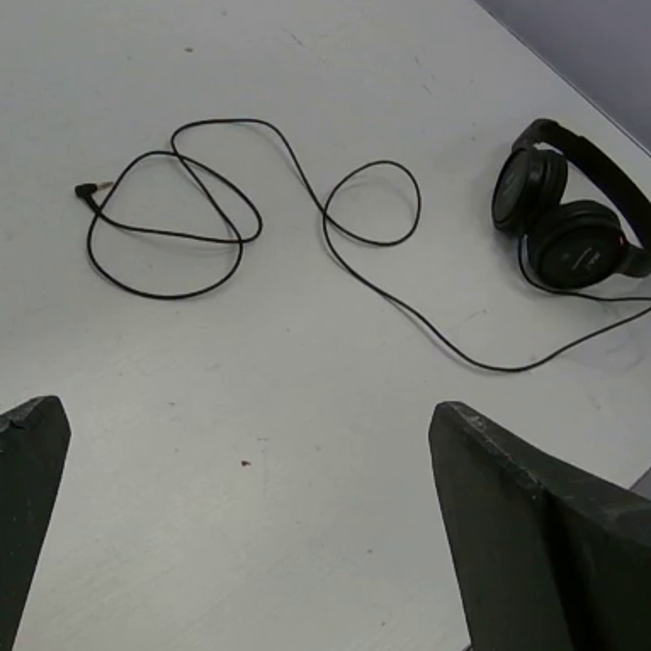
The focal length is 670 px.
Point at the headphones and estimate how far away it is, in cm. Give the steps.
Pixel: (575, 240)
Opposite edges: (510, 154), (632, 276)
Size in the image = sqrt((632 - 510)^2 + (276 - 154)^2) = 173 px
Actual size ≈ 13.5 cm
Depth = focal length * actual size / size in the image = 670 * 13.5 / 173 = 52.3 cm
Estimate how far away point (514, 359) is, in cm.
48.0
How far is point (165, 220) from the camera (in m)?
0.46
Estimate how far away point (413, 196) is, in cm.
54.5
